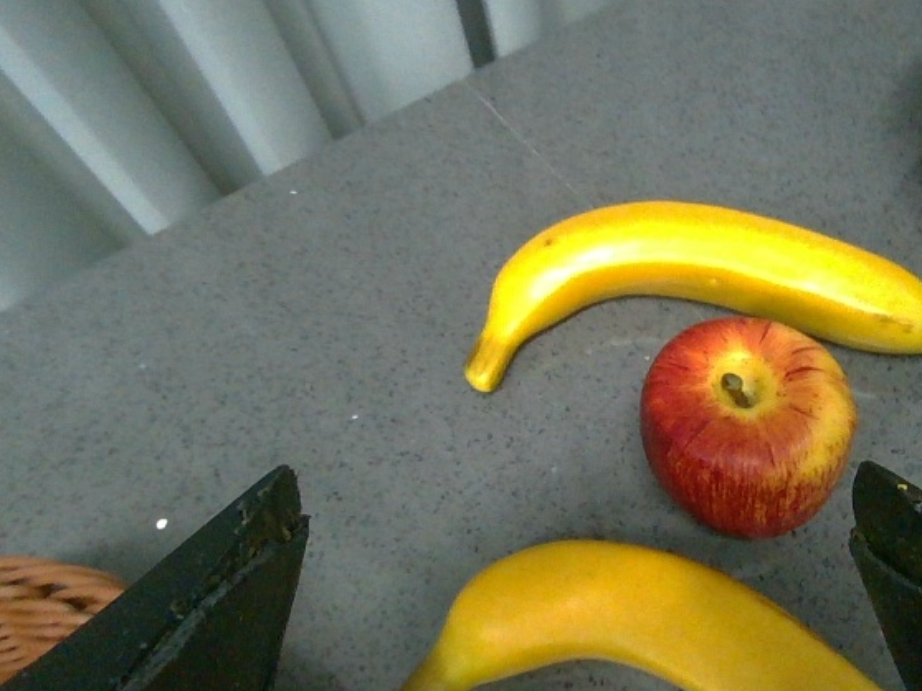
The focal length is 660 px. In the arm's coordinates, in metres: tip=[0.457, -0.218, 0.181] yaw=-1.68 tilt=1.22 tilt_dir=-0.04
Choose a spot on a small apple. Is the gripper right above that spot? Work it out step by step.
Small apple: pixel (747, 409)
Going straight down, the gripper lands at: (614, 689)
Offset right in the image ≈ 0.052 m
Offset up in the image ≈ 0.067 m
Image right, in the arm's axes = (cos(yaw), sin(yaw)) = (cos(-1.68), sin(-1.68)) = (-0.109, -0.994)
Image up, in the arm's axes = (-sin(yaw), cos(yaw)) = (0.994, -0.109)
Move = offset right · image right + offset up · image up = 0.052 · (-0.109, -0.994) + 0.067 · (0.994, -0.109) = (0.061, -0.059) m
Target = tip + move = (0.457, -0.218) + (0.061, -0.059) = (0.518, -0.277) m
Distance to move = √(0.061² + (-0.059)²) = 0.085 m
Lined up (within 0.02 m)? 0.085 ≥ 0.02, so no
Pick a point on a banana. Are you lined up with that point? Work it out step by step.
Banana: pixel (741, 260)
Going straight down, the gripper lands at: (614, 689)
Offset right in the image ≈ 0.068 m
Offset up in the image ≈ 0.146 m
Image right, in the arm's axes = (cos(yaw), sin(yaw)) = (cos(-1.68), sin(-1.68)) = (-0.109, -0.994)
Image up, in the arm's axes = (-sin(yaw), cos(yaw)) = (0.994, -0.109)
Move = offset right · image right + offset up · image up = 0.068 · (-0.109, -0.994) + 0.146 · (0.994, -0.109) = (0.138, -0.084) m
Target = tip + move = (0.457, -0.218) + (0.138, -0.084) = (0.595, -0.302) m
Distance to move = √(0.138² + (-0.084)²) = 0.162 m
Lined up (within 0.02 m)? 0.162 ≥ 0.02, so no
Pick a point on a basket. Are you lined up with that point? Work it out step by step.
Basket: pixel (32, 599)
Going straight down, the gripper lands at: (614, 689)
Offset right in the image ≈ -0.174 m
Offset up in the image ≈ 0.017 m
Image right, in the arm's axes = (cos(yaw), sin(yaw)) = (cos(-1.68), sin(-1.68)) = (-0.109, -0.994)
Image up, in the arm's axes = (-sin(yaw), cos(yaw)) = (0.994, -0.109)
Move = offset right · image right + offset up · image up = -0.174 · (-0.109, -0.994) + 0.017 · (0.994, -0.109) = (0.036, 0.171) m
Target = tip + move = (0.457, -0.218) + (0.036, 0.171) = (0.493, -0.047) m
Distance to move = √(0.036² + 0.171²) = 0.175 m
Lined up (within 0.02 m)? 0.175 ≥ 0.02, so no
